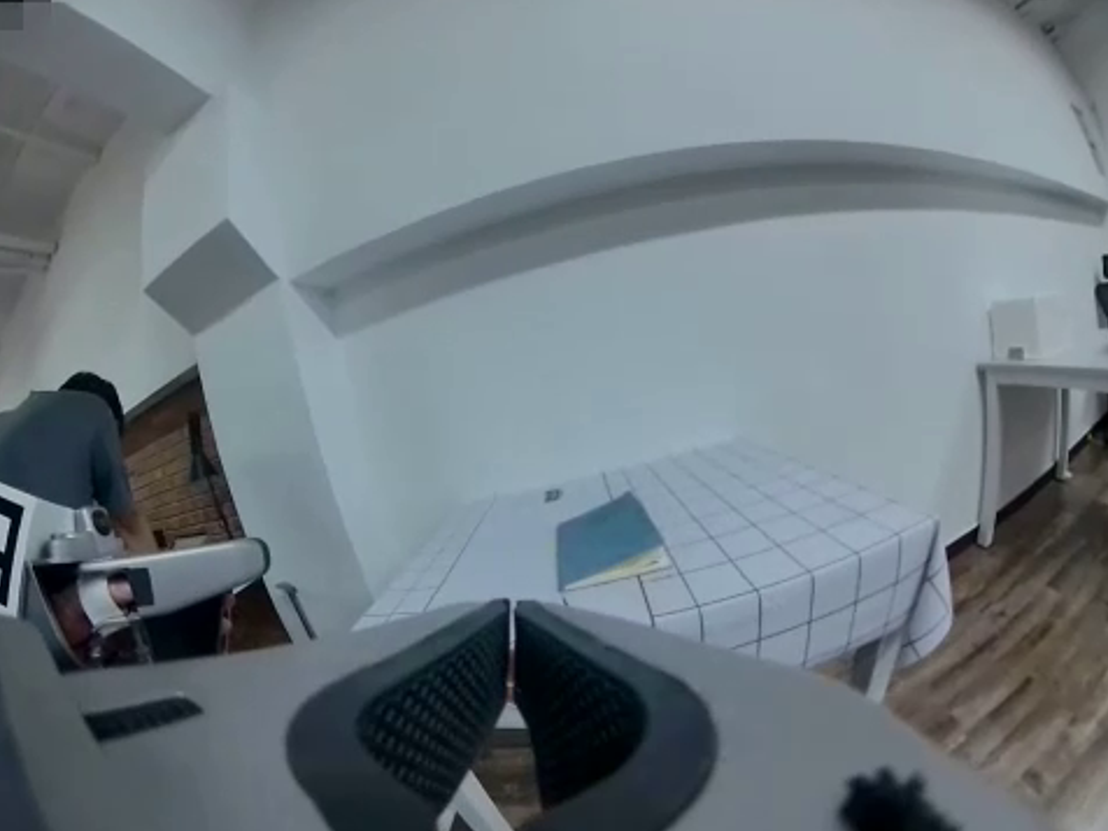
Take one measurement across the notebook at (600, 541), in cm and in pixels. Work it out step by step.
Actual span ≈ 15.1 cm
Edges: (556, 551), (654, 530)
Apparent span = √((654 - 556)² + (551 - 530)²) = 100 px
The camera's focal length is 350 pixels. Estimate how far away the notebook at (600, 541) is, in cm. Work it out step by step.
Depth = focal length · actual span / apparent span = 350 · 15.1 / 100 = 52.9 cm
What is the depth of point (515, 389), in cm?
89.0
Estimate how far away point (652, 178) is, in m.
0.73
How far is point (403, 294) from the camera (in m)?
0.89
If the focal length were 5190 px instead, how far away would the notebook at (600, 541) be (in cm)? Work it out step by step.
Depth = focal length · actual span / apparent span = 5190 · 15.1 / 100 = 783.7 cm
